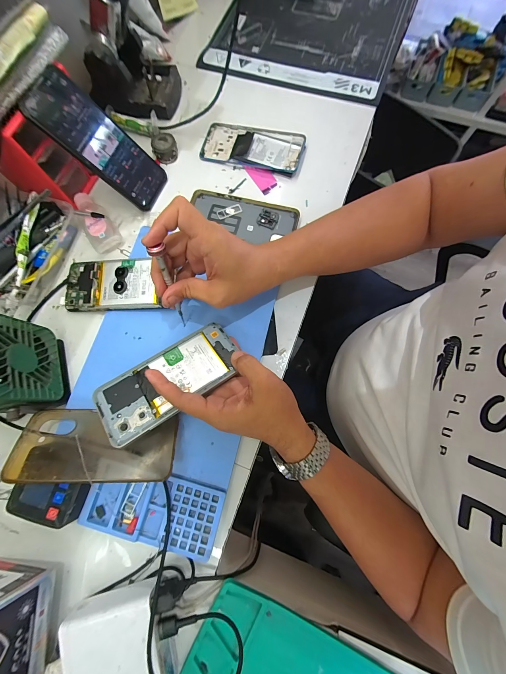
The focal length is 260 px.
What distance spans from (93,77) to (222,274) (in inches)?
16.75

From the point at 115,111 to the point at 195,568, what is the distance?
0.678 m

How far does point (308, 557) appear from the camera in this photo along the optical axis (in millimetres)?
873

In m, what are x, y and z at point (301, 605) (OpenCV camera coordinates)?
(0.053, 0.296, 0.288)

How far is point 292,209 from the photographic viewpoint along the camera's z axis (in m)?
0.394

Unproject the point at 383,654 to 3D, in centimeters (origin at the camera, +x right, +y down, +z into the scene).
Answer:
(13.3, 32.4, 26.7)

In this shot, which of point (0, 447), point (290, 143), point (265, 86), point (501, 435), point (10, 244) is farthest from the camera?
point (265, 86)

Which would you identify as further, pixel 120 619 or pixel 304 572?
pixel 304 572

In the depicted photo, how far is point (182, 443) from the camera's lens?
315mm

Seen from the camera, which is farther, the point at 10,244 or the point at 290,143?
the point at 290,143

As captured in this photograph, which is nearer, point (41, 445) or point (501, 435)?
point (501, 435)

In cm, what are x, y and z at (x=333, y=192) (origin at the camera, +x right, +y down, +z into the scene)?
(12.5, -22.4, 40.4)

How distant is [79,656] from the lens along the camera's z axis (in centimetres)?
24.3

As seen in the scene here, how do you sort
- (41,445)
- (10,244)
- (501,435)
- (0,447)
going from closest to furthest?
(501,435), (41,445), (0,447), (10,244)

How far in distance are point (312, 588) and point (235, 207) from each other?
529mm

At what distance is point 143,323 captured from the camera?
1.162 ft

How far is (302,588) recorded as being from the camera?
1.050 feet

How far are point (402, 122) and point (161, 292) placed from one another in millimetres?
1043

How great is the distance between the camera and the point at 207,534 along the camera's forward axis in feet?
0.934

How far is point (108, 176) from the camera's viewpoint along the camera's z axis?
0.368 m

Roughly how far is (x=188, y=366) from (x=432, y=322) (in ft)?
0.909

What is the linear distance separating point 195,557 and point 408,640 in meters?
0.265

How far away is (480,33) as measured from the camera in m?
1.019
